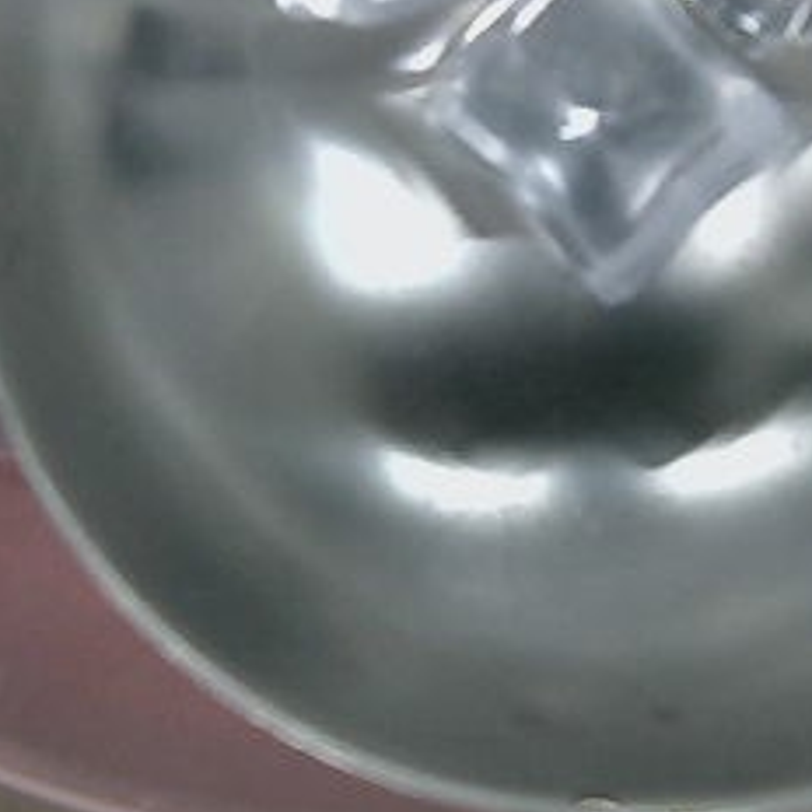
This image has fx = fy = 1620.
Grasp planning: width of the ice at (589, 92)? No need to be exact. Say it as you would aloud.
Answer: Three centimetres
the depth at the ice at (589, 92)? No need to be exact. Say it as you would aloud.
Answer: Sixteen centimetres
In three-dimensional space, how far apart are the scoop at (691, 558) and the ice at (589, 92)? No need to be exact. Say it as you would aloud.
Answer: Five centimetres
